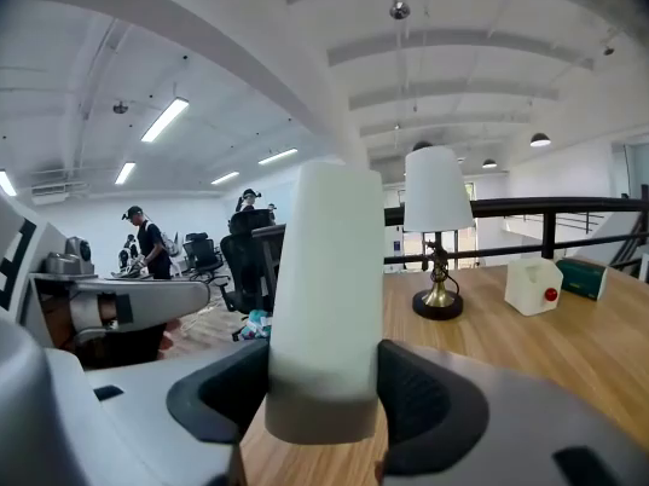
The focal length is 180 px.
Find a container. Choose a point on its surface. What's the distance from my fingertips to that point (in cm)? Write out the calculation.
Where the fingertips would meet: pixel (308, 340), depth ≈ 10.7 cm
Container: pixel (325, 301), depth ≈ 8.8 cm
Ahead = object depth − fingertip depth = 8.8 − 10.7 = -1.9 cm
Right of the fingertips ≈ 1.0 cm
Down from the fingertips ≈ -3.0 cm
Distance = √(ahead² + right² + down²) = √((-1.9)² + 1.0² + (-3.0)²) = 3.7 cm
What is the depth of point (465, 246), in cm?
527.7
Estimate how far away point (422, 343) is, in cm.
31.3
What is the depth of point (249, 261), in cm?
135.0
